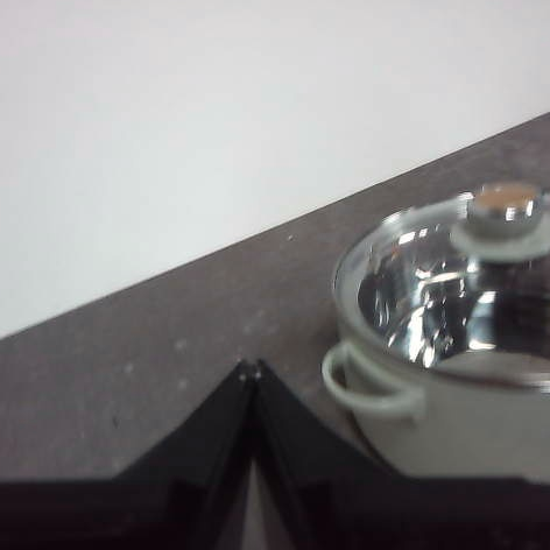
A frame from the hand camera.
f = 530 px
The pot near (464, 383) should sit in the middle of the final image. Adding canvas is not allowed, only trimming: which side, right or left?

Left

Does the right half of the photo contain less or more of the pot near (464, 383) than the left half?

More

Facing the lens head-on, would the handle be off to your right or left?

Left

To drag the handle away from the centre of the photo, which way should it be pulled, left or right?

Right

